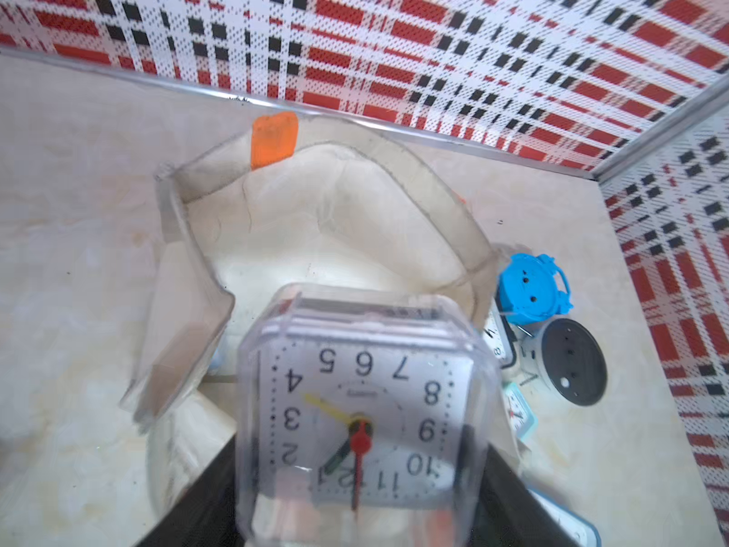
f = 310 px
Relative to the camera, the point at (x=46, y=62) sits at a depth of 427 millimeters.
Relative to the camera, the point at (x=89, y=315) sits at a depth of 330 millimeters.
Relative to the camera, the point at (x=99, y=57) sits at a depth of 452 millimeters.
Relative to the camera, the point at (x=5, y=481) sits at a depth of 269 millimeters.
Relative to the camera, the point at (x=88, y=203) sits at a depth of 368 millimeters.
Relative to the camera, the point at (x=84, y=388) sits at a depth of 309 millimeters.
